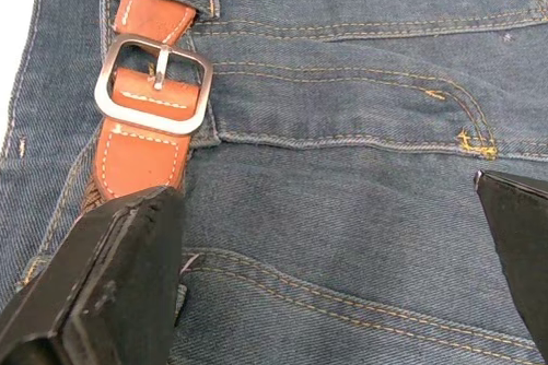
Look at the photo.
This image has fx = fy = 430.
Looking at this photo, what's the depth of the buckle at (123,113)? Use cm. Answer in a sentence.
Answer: From the viewpoint of this photo, the buckle at (123,113) is 13.8 centimeters away.
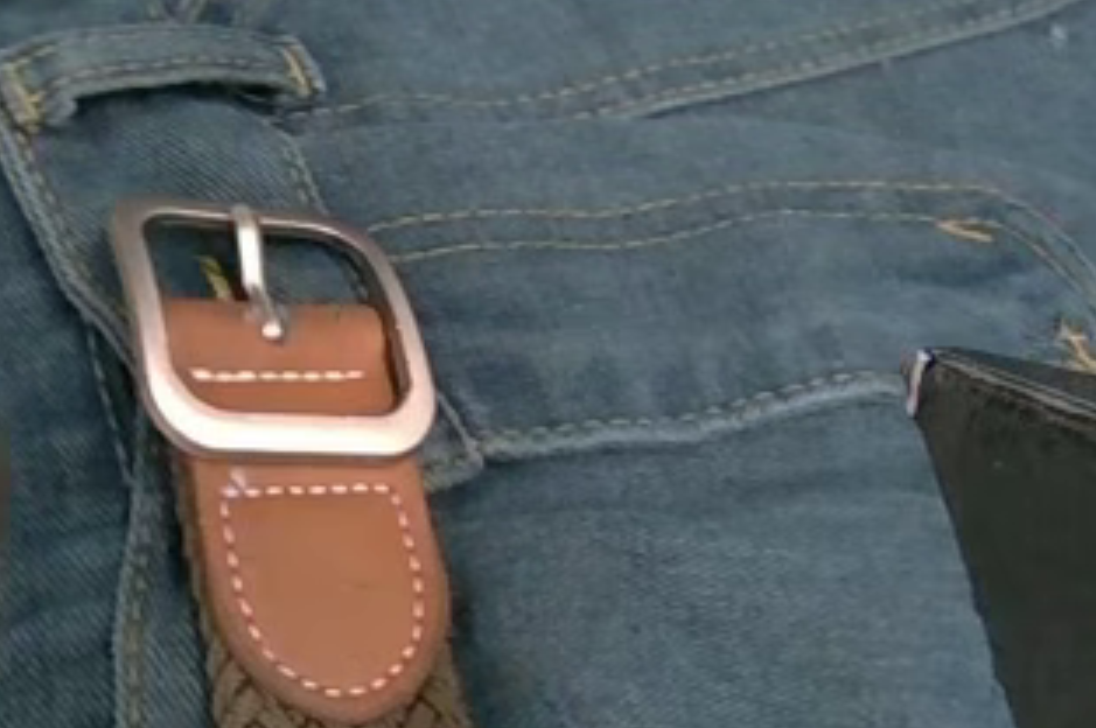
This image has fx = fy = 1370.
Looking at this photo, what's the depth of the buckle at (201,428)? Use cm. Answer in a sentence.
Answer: From the viewpoint of this photo, the buckle at (201,428) is 14.5 centimeters away.
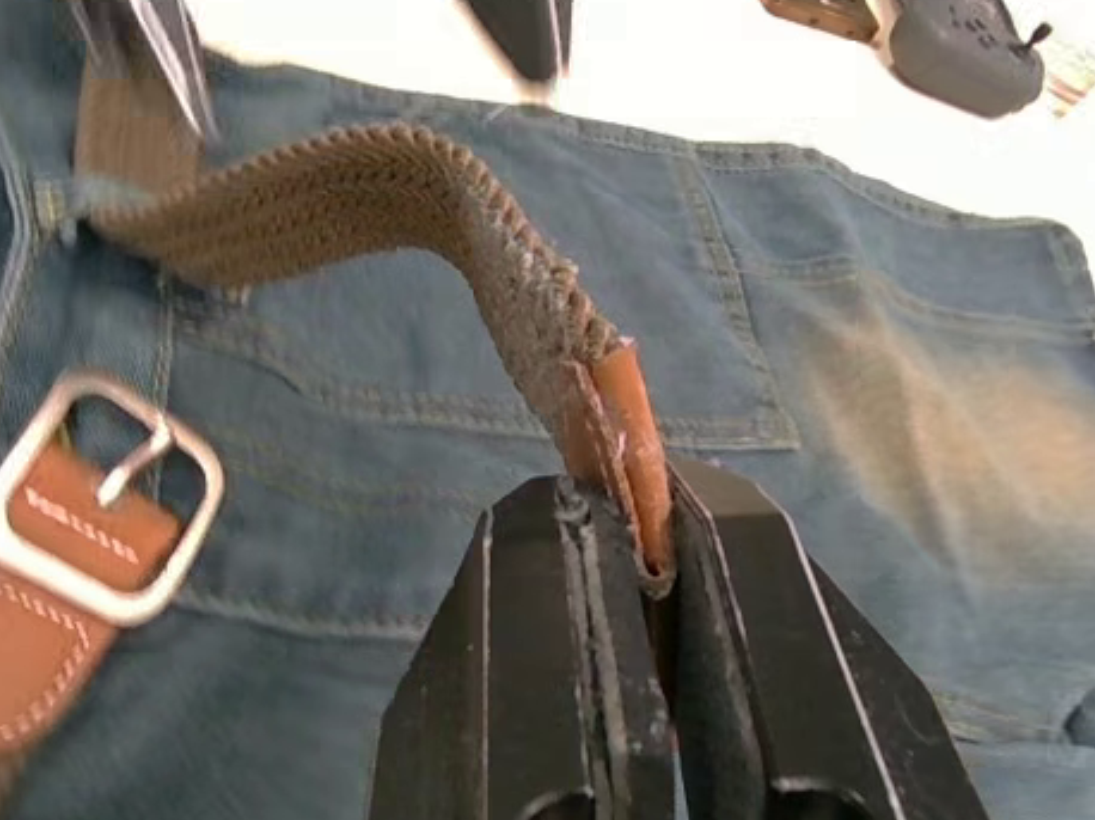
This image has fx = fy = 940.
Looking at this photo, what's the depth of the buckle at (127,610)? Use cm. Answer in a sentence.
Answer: From the viewpoint of this photo, the buckle at (127,610) is 18.2 centimeters away.
